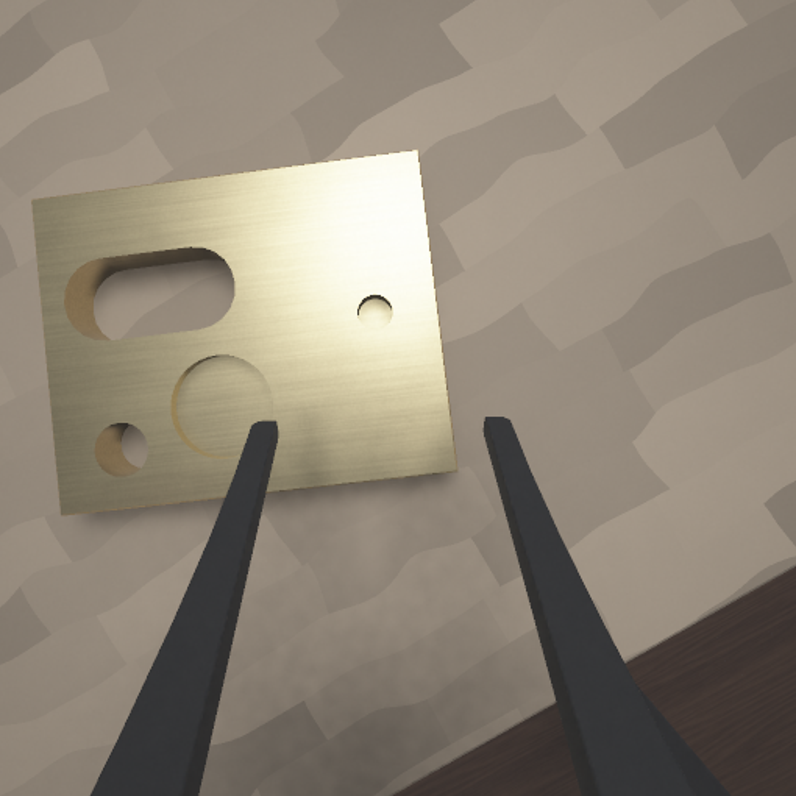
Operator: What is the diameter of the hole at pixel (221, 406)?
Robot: 3.1 centimeters
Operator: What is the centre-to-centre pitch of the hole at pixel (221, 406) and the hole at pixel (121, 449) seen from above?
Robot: 3.3 centimeters
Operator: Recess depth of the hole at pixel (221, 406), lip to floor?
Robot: 0.4 centimeters
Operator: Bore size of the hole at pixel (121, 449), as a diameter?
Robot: 1.6 centimeters
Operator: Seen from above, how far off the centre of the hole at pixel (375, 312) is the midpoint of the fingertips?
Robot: 3.1 centimeters
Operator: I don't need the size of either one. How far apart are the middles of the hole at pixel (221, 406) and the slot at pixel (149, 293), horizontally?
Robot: 4.1 centimeters
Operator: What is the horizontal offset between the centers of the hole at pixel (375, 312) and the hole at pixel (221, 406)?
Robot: 5.4 centimeters
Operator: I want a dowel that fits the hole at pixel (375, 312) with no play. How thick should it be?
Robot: 1.1 centimeters
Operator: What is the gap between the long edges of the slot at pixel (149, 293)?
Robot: 2.5 centimeters
